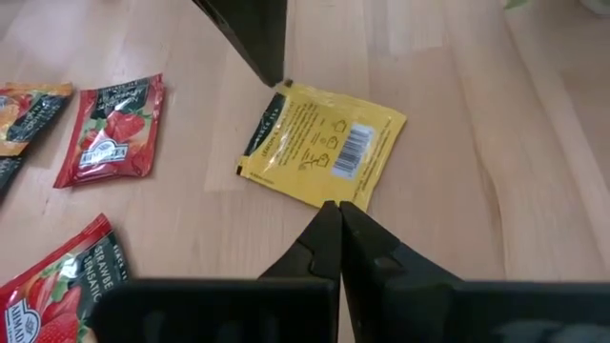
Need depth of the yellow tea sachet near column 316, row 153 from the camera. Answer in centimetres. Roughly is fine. 16 cm
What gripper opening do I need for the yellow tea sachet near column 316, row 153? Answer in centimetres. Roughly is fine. 7 cm
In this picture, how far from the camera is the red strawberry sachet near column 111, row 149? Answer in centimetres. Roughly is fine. 19 cm
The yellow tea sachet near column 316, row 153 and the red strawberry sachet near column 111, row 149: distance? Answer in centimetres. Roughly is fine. 13 cm
